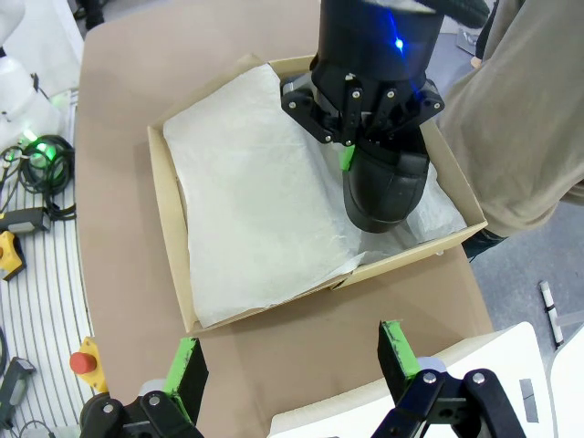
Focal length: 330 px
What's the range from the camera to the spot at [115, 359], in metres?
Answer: 0.396 m
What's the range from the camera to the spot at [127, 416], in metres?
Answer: 0.079 m
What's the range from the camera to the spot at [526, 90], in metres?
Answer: 0.407 m
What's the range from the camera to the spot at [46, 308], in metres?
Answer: 0.532 m
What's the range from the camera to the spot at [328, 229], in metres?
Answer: 0.367 m
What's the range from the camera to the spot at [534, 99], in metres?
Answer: 0.396 m
